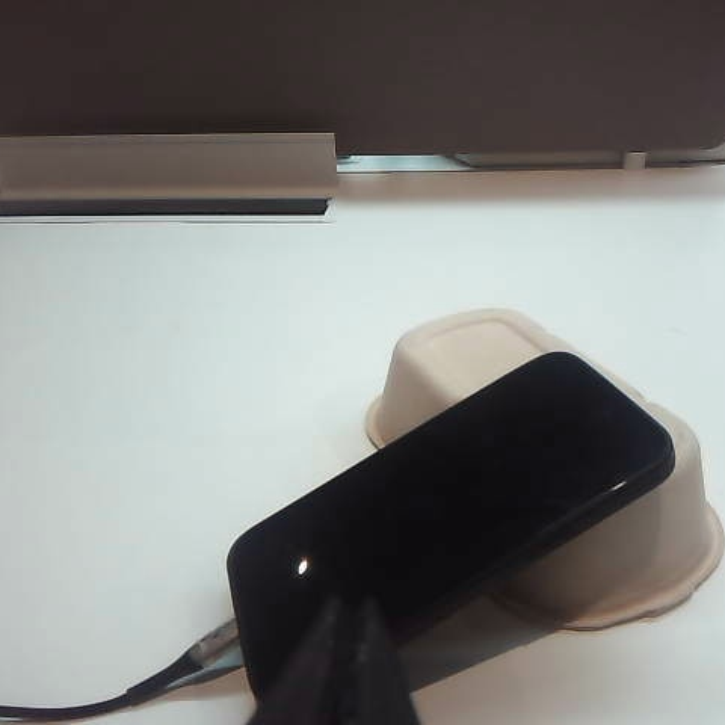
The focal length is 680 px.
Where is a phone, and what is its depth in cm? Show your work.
Location: (549, 449)
Endpoints: (241, 637), (630, 402)
Apparent size = √((630 − 241)² + (637 − 402)²) = 454 px
True size ≈ 16.2 cm
Depth = focal length × true size / apparent size = 680 × 16.2 / 454 = 24.3 cm
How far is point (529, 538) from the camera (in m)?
0.229
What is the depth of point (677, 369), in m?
0.416
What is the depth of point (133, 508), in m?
0.324
